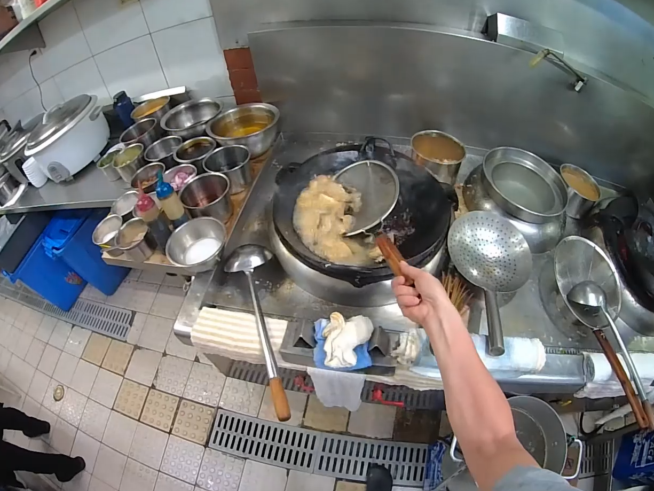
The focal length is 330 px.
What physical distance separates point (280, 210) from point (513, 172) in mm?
773

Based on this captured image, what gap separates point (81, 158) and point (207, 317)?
114.8 centimetres

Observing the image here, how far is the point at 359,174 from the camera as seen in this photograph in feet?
3.012

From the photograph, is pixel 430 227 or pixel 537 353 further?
pixel 430 227

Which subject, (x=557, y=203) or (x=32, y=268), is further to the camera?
(x=32, y=268)

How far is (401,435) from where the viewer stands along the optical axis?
4.037ft

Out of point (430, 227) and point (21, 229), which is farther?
point (21, 229)

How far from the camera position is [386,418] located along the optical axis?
127.3 cm

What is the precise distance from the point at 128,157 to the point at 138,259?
0.489 m

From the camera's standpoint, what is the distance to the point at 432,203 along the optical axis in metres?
0.833

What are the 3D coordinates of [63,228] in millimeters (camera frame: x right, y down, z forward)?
(-1490, -144, 1423)

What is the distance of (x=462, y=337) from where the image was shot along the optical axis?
1.460 ft

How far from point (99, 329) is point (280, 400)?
1.760 m

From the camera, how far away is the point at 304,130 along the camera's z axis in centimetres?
137.4

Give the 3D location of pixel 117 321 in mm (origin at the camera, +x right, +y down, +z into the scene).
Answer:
(-1294, 445, 1691)

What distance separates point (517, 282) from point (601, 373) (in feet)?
1.149

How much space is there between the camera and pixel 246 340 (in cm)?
70.5

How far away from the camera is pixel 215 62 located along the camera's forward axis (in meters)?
1.191

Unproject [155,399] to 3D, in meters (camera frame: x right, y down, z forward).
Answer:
(-0.870, 0.770, 1.367)

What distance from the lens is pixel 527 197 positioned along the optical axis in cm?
92.0

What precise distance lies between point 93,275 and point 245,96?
1.461 m

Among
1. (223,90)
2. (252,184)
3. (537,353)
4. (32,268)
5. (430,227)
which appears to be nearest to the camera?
(537,353)

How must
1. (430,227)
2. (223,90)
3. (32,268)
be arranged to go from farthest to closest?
(32,268)
(223,90)
(430,227)
